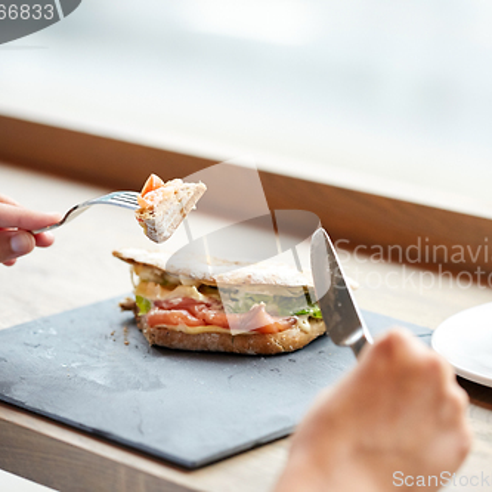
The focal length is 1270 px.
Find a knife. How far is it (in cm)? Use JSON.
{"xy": [336, 296], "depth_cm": 73.3}
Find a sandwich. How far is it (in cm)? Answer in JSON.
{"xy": [222, 305], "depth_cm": 83.1}
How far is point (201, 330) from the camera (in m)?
0.817
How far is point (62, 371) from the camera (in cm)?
79.1
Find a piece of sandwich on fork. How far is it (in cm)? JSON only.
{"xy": [166, 206], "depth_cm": 79.1}
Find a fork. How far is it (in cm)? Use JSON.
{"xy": [96, 201], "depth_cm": 79.3}
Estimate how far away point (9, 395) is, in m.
0.758
